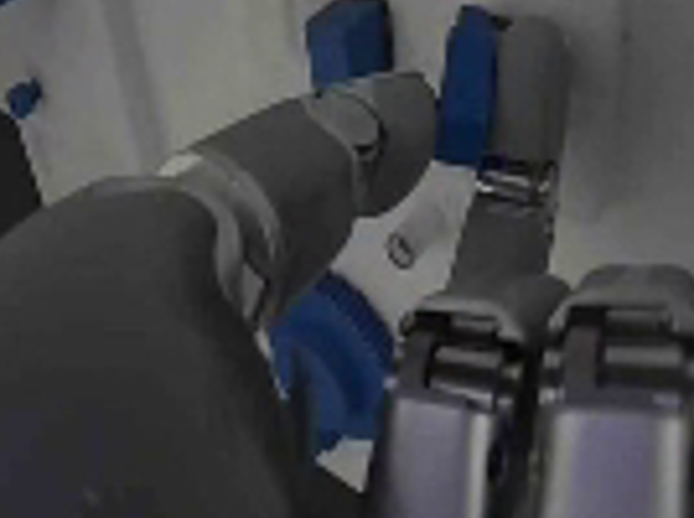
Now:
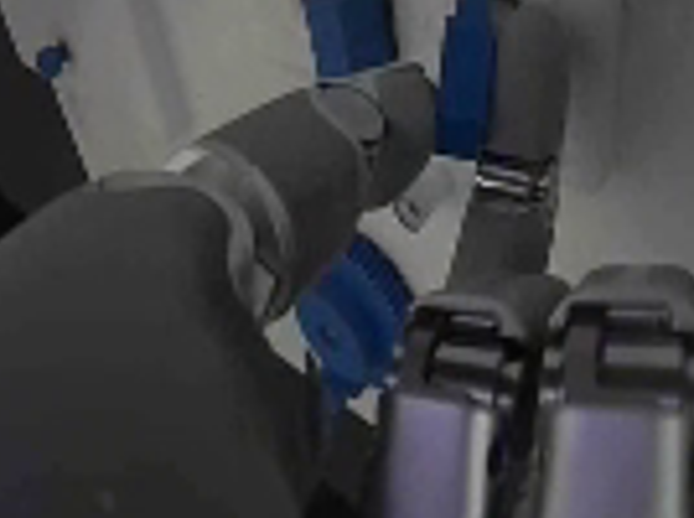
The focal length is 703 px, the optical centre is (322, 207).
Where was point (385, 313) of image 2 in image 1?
[363, 352]
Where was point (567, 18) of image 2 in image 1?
[570, 39]
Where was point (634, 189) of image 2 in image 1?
[629, 219]
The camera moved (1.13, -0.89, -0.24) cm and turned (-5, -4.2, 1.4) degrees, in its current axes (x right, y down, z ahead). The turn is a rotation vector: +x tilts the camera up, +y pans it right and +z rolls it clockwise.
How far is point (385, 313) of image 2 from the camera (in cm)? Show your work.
Match in image 1: (363, 352)
Lens distortion: too large to triangulate
Estimated depth: about 22.9 cm
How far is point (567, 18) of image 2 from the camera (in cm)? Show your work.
Match in image 1: (570, 39)
Lens distortion: too large to triangulate
Estimated depth: about 13.2 cm
